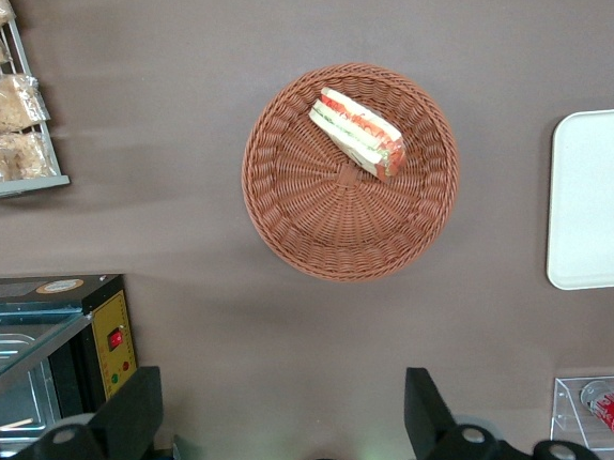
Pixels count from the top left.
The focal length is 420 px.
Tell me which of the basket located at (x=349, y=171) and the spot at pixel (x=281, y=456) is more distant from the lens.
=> The spot at pixel (x=281, y=456) is the farther one.
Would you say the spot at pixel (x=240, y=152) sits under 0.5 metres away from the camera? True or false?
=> false
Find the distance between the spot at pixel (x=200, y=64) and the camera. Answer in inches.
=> Roughly 23.4 inches.
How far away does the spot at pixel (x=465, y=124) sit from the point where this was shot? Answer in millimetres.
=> Estimated at 594 millimetres.
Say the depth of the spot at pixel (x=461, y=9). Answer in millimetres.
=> I'd estimate 564 millimetres.
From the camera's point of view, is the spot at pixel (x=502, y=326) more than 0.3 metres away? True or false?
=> true
